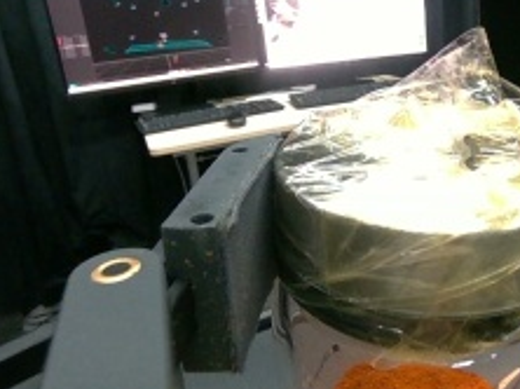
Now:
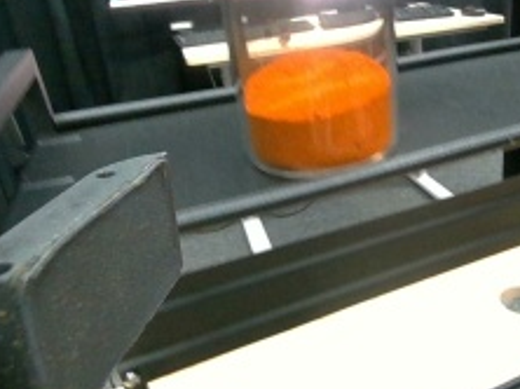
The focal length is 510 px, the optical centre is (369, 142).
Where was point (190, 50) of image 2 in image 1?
[154, 137]
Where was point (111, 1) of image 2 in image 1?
[69, 87]
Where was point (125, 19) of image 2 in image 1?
[84, 103]
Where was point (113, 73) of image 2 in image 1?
[70, 159]
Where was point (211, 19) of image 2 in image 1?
[175, 100]
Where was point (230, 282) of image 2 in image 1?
out of view
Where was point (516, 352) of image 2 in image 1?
out of view
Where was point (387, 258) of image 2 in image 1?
out of view
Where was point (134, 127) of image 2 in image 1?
out of view
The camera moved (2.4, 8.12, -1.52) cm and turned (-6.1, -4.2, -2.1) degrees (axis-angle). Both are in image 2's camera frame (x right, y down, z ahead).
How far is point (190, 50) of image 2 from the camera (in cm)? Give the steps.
Same point in image 1: (154, 137)
Lens distortion: small
Corrected for the turn = (154, 137) rotated by (6.1, 4.2, 2.1) degrees = (197, 76)
Disparity in y = 76 - 50 = 26 px
Pixels from centre = 76 - 142 = -66 px
Depth = (focal length * move down - pixels from centre * move ahead) / disparity = (510 * 8.12 - (-66) * (-1.52)) / 26 = (4141.2 - 100.32) / 26 = 4040.88 / 26 = 155.4 cm
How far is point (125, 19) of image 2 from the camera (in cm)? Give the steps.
Same point in image 1: (84, 103)
Lens distortion: small
Corrected for the turn = (84, 103) rotated by (6.1, 4.2, 2.1) degrees = (130, 41)
Disparity in y = 41 - 19 = 22 px
Pixels from centre = 41 - 142 = -101 px
Depth = (focal length * move down - pixels from centre * move ahead) / disparity = (510 * 8.12 - (-101) * (-1.52)) / 22 = (4141.2 - 153.52) / 22 = 3987.68 / 22 = 181.3 cm
